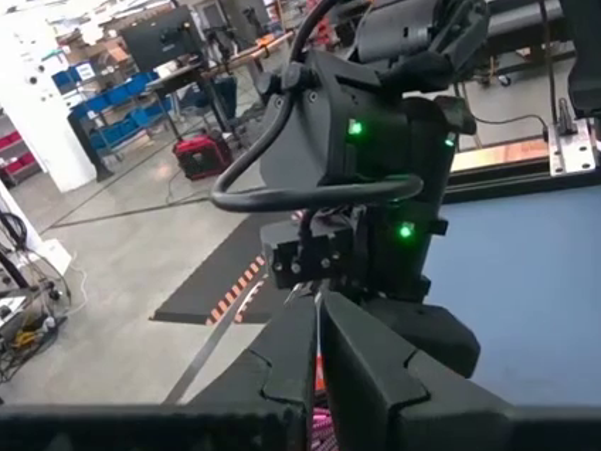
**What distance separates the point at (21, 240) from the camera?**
3.23 m.

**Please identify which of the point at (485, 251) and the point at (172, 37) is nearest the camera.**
The point at (485, 251).

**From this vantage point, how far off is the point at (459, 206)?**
0.68 m.

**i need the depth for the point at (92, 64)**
5.22 m.

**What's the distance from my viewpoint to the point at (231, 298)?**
2.40 m.

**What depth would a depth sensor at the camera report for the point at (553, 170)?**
0.63 m.

